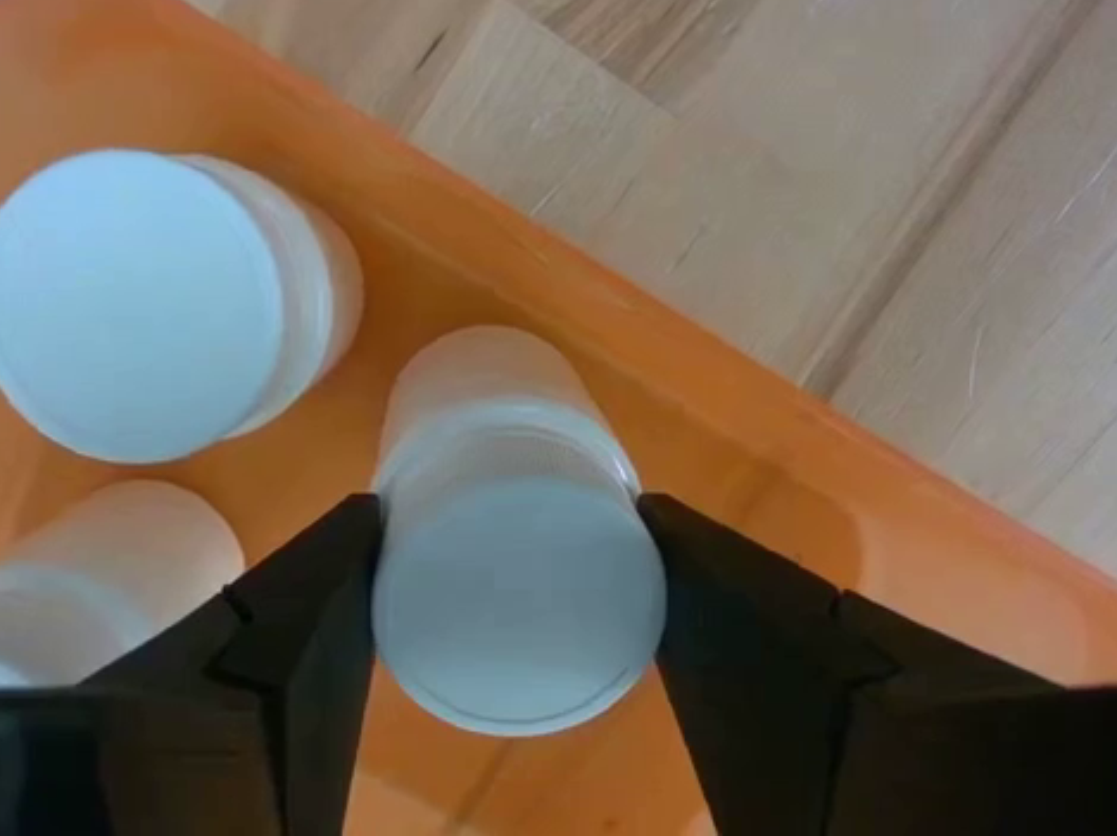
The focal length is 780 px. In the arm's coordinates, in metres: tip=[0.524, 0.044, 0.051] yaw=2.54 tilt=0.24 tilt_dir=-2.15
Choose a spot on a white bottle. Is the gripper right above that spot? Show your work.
White bottle: pixel (514, 573)
Going straight down, the gripper lands at: (525, 538)
Gap right in the picture: about -0.003 m
Gap up in the picture: about 0.001 m
Picture right, in the arm's axes = (cos(yaw), sin(yaw)) = (cos(2.54), sin(2.54)) = (-0.824, 0.566)
Picture up, in the arm's axes = (-sin(yaw), cos(yaw)) = (-0.566, -0.824)
Move = gap right * picture right + gap up * picture up = -0.003 * (-0.824, 0.566) + 0.001 * (-0.566, -0.824) = (0.002, -0.003) m
Target = tip + move = (0.524, 0.044) + (0.002, -0.003) = (0.526, 0.041) m
Length of the move = sqrt(0.002^2 + (-0.003)^2) = 0.004 m
Lined up (within 0.02 m)? 0.004 < 0.02, so yes
